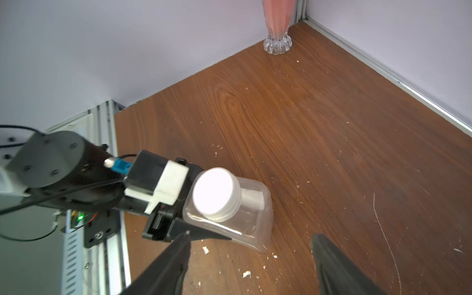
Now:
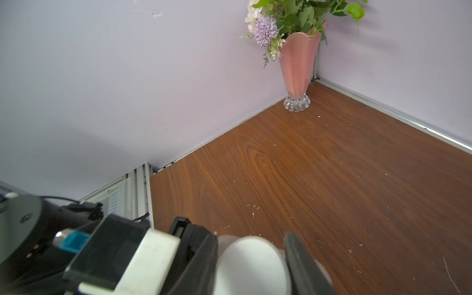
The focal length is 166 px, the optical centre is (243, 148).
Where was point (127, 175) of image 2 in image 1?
[89, 111]
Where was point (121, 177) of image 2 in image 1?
[83, 113]
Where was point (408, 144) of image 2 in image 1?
[376, 95]
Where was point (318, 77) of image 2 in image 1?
[306, 17]
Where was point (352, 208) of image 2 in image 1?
[308, 151]
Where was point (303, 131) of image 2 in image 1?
[278, 76]
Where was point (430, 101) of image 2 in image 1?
[408, 50]
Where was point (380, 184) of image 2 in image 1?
[339, 131]
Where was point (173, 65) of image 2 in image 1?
out of view
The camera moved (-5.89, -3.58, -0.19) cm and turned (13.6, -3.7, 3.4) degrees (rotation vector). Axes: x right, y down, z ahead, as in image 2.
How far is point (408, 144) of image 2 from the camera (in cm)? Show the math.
In image 1: (376, 95)
Lens distortion: small
With the camera's turn undone = (376, 95) rotated by (-13.6, 3.7, -3.4) degrees = (385, 126)
Parallax in x = 385 − 408 = -23 px
Pixels from centre = 385 − 243 = 142 px
Depth = (focal length × move right − pixels from centre × move ahead) / parallax = (166 × (-5.89) − 142 × (-0.19)) / (-23) = (-977.74 − (-26.98)) / (-23) = -950.76 / (-23) = 41.3 cm
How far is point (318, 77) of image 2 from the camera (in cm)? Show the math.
In image 1: (306, 17)
Lens distortion: small, but non-square pixels can throw off triangulation
Depth by eye ≈ 67.8 cm
